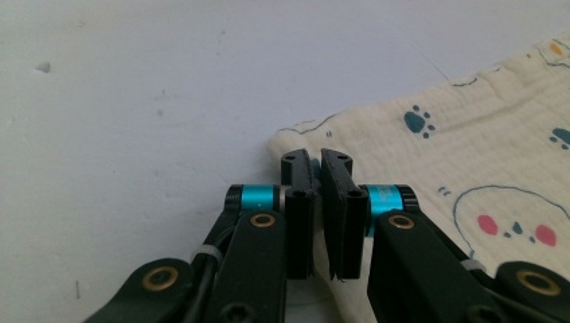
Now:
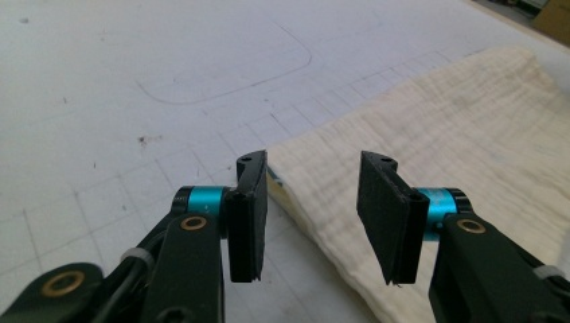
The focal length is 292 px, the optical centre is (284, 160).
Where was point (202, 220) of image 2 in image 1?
on the gripper
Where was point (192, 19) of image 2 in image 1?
[303, 62]
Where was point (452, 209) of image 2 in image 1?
on the gripper
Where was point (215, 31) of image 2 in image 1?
[342, 91]
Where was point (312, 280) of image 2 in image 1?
out of view
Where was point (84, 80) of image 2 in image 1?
[117, 221]
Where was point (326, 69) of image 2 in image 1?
[543, 192]
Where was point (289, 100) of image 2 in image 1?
hidden
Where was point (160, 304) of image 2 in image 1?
on the gripper
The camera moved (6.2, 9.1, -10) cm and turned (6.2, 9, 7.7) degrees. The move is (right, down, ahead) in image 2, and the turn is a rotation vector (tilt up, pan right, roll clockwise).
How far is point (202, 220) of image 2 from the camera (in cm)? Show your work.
Match in image 1: it moves with the camera, so can't triangulate
Depth: about 6.9 cm
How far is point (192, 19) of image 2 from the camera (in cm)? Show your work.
Match in image 1: (303, 62)
Lens distortion: small
Corrected for the turn = (303, 62) rotated by (-6.2, -9, -7.7) degrees = (246, 97)
Shift in y = 97 - 19 = 78 px
Pixels from centre = 97 - 160 = -63 px
Depth = (focal length * move down - pixels from centre * move ahead) / shift = (292 * 9.1 - (-63) * (-10)) / 78 = (2657.2 - 630) / 78 = 2027.2 / 78 = 26.0 cm
